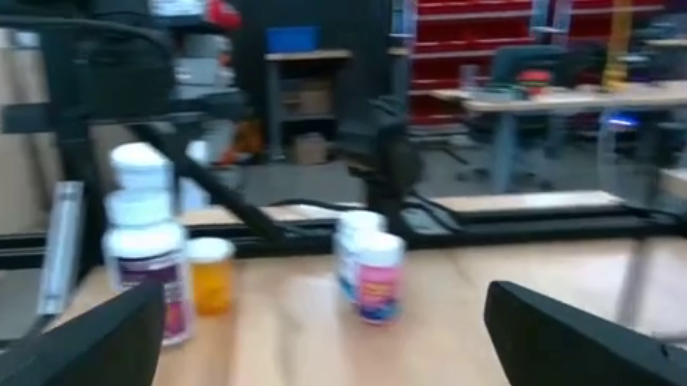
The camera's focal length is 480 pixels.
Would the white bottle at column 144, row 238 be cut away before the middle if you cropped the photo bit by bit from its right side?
no
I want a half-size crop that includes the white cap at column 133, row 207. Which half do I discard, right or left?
right
